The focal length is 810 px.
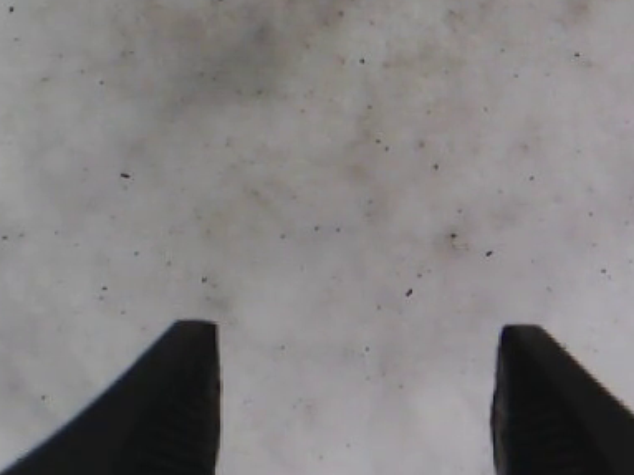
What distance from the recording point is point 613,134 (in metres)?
0.220

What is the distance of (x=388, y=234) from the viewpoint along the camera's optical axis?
212 mm

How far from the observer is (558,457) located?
0.094 m

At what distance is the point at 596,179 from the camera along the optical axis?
0.721ft

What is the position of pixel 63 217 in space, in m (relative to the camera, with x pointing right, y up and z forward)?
(-0.060, 0.005, 0.199)

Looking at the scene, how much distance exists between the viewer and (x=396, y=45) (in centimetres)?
20.8

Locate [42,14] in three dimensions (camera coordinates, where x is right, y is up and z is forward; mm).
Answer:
(-66, 53, 194)

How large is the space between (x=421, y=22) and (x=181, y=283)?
9.1 centimetres

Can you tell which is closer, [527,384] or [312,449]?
[527,384]

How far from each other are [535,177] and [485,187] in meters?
0.014

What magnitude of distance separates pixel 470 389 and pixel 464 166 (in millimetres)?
58

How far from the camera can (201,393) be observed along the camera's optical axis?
0.358 ft

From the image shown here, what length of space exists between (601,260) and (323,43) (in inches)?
3.75

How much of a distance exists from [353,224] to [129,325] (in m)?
0.060

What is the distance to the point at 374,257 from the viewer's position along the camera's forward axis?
0.695 ft

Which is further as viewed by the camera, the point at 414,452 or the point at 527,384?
the point at 414,452

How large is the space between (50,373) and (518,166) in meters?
0.128

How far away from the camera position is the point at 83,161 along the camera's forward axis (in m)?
0.199

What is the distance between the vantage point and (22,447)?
7.94 inches

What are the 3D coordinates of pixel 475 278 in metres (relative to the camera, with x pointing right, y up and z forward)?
(0.042, -0.011, 0.216)
